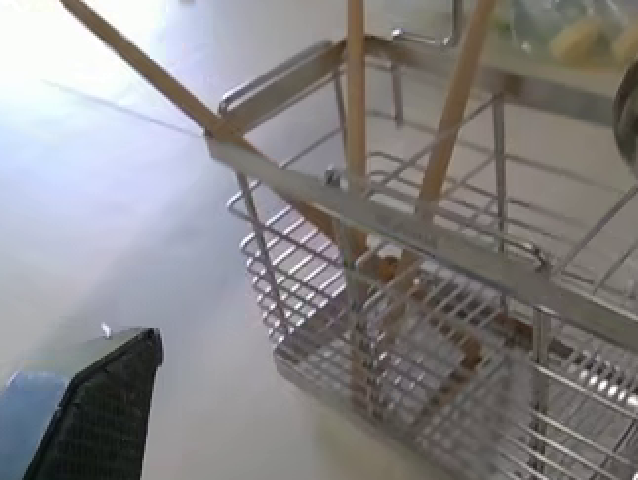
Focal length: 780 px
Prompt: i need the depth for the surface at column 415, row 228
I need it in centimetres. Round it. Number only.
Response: 22

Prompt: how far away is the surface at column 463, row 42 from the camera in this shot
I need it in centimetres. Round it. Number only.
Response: 27

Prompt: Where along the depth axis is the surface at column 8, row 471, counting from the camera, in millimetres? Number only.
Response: 63

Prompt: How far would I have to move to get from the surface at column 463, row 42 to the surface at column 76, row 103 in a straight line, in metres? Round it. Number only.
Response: 0.45

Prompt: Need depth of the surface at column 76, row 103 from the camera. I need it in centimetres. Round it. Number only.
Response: 64

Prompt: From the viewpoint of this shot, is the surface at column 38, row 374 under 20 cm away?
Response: Yes

